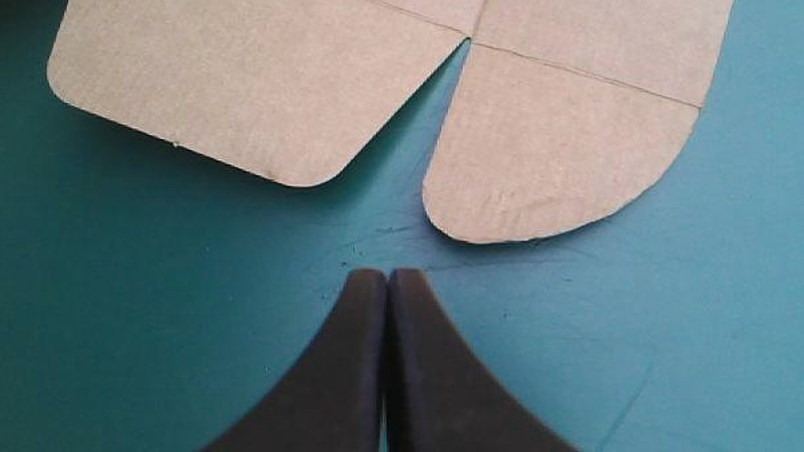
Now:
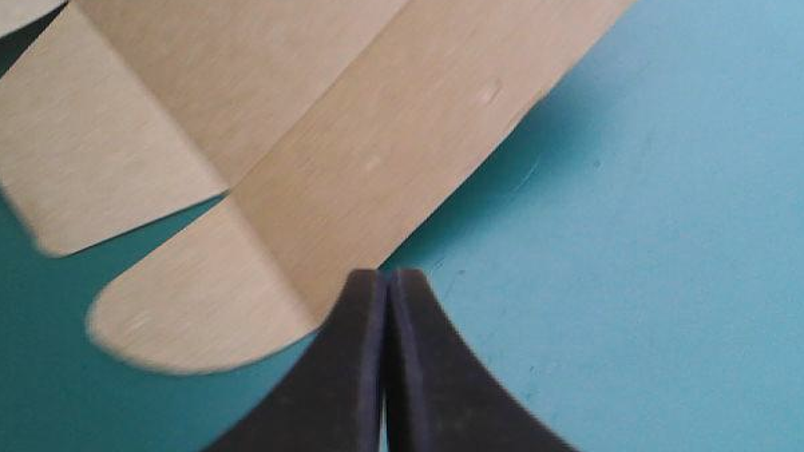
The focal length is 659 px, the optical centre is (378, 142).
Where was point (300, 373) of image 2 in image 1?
on the gripper
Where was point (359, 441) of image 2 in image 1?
on the gripper
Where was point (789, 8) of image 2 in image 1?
out of view
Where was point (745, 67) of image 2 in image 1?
out of view
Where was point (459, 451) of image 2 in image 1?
on the gripper
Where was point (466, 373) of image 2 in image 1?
on the gripper
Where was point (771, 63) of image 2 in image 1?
out of view
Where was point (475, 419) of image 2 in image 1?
on the gripper
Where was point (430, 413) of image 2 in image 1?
on the gripper
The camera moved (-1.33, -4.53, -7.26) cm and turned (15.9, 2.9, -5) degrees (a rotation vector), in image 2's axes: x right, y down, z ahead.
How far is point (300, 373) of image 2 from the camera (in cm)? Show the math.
Match in image 1: it moves with the camera, so can't triangulate
Depth ≈ 8.4 cm
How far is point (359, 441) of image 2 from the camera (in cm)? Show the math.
Match in image 1: it moves with the camera, so can't triangulate
Depth ≈ 6.8 cm
